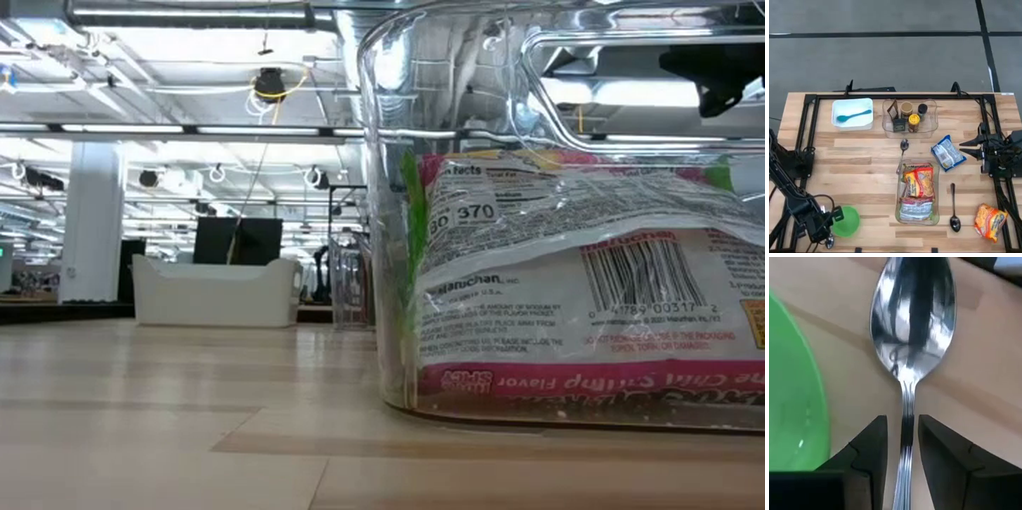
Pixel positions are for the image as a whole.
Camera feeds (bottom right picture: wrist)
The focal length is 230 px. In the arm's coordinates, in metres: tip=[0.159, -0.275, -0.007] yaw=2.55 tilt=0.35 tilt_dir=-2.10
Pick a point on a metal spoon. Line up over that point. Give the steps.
Metal spoon: pixel (909, 320)
Spot straight below the gripper: (905, 424)
Error right in the image ≈ 0.002 m
Error up in the image ≈ 0.049 m
Image right, in the arm's axes = (cos(yaw), sin(yaw)) = (cos(2.55), sin(2.55)) = (-0.830, 0.558)
Image up, in the arm's axes = (-sin(yaw), cos(yaw)) = (-0.558, -0.830)
Move = error right · image right + error up · image up = 0.002 · (-0.830, 0.558) + 0.049 · (-0.558, -0.830) = (-0.029, -0.040) m
Goal = tip + move = (0.159, -0.275) + (-0.029, -0.040) = (0.130, -0.315) m
Length of the move = √((-0.029)² + (-0.040)²) = 0.049 m
Lined up already (within 0.02 m)? 0.049 ≥ 0.02, so no
